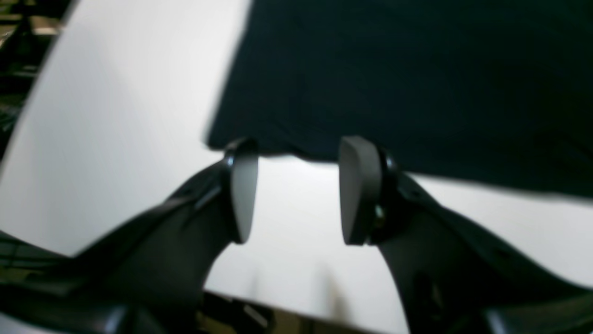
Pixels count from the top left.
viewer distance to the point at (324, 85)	225 mm
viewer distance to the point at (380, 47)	228 mm
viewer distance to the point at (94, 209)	224 mm
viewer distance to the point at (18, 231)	231 mm
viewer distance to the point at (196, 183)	85 mm
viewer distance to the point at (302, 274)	181 mm
